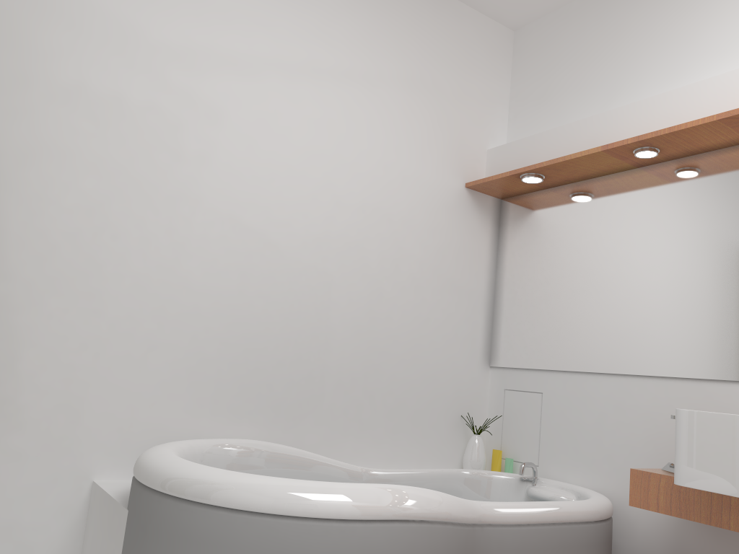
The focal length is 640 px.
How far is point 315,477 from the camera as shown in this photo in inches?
95.7

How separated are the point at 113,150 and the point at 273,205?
2.11 ft

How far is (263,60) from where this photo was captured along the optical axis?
2.65m

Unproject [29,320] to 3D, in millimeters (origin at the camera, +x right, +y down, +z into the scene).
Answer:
(-1110, 142, 2088)

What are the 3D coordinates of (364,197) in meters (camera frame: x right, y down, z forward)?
(-0.02, -0.36, 2.89)

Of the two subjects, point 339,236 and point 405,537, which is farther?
point 339,236

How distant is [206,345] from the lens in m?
2.42

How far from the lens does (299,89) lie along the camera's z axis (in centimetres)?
274

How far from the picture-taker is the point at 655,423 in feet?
8.22

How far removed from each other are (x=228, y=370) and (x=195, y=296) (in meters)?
0.31

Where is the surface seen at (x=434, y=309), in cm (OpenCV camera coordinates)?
(31, 16, 308)

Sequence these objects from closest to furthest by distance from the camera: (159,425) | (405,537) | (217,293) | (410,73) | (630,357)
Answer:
1. (405,537)
2. (159,425)
3. (217,293)
4. (630,357)
5. (410,73)

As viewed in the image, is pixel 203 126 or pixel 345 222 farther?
pixel 345 222

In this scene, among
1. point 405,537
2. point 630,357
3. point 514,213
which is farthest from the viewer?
point 514,213

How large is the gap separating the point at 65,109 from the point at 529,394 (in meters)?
2.29

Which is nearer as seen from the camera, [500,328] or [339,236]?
[339,236]

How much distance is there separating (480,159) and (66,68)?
198cm

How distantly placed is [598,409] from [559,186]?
1069 millimetres

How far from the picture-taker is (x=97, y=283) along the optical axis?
2216mm

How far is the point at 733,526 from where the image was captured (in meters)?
1.88

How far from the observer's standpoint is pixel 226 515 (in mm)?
1534

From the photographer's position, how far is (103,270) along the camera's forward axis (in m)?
2.23

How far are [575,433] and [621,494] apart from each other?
32 centimetres
